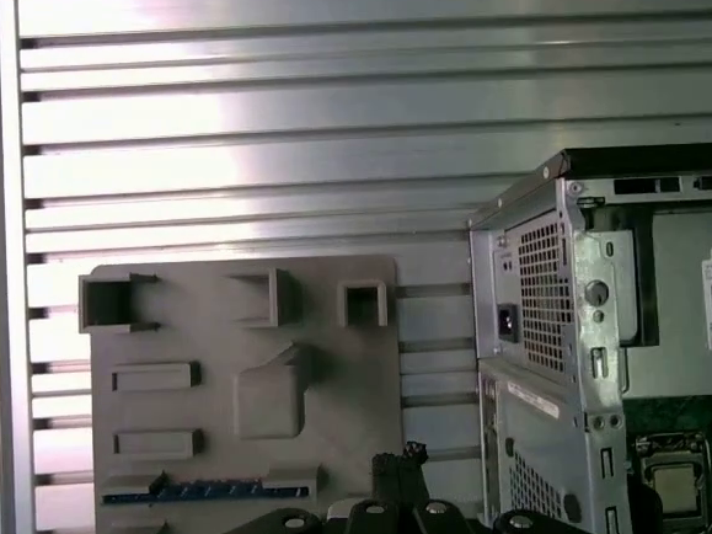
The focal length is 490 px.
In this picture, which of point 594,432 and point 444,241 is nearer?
point 594,432

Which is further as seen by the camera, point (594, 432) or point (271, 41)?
point (271, 41)

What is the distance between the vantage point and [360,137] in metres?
0.358

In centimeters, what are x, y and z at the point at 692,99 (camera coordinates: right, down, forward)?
(25.4, -12.7, 36.2)

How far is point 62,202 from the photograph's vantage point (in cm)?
35.9

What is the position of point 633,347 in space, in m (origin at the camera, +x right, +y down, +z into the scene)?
(0.114, 0.033, 0.195)

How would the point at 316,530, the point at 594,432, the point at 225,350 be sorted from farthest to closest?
the point at 225,350 → the point at 594,432 → the point at 316,530

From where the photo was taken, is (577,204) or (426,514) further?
(577,204)

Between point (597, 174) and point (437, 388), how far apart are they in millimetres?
207

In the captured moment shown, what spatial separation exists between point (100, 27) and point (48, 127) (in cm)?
8.3

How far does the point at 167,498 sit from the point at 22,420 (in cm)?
12.7

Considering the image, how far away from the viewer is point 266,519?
0.347ft

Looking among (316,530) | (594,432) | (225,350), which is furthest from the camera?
(225,350)

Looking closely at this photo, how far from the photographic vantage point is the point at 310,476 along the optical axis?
0.324m

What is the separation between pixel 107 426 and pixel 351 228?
0.223 metres

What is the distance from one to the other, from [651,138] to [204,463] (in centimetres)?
40.4

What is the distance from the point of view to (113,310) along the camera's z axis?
0.336 m

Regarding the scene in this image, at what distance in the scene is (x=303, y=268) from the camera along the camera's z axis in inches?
13.77

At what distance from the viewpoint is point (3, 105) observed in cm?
36.3

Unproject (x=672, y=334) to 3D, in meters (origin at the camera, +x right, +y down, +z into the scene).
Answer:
(0.131, 0.028, 0.196)

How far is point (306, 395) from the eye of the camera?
344 millimetres

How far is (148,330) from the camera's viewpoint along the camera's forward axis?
0.334m

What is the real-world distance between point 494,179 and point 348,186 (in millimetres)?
107
